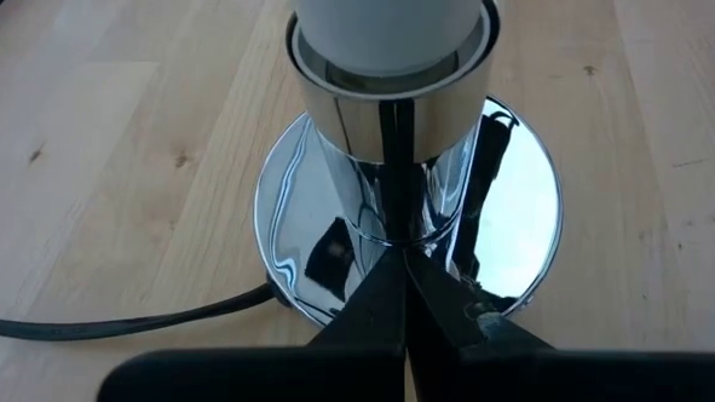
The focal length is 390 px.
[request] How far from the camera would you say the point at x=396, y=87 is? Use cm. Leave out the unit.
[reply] 6.5
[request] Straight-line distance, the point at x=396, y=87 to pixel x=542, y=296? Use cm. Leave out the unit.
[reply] 9.0
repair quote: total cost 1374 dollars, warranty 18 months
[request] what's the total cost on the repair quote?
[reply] the total cost is 1374 dollars.
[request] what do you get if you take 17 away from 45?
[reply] 45 minus 17 is 28.
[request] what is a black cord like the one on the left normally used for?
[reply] carrying electrical power
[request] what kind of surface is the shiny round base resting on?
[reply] it's resting on a light wooden surface.
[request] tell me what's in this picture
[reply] a black gripper is at a shiny chrome object with a round base, a white top part and a black cord, on a light wood surface.
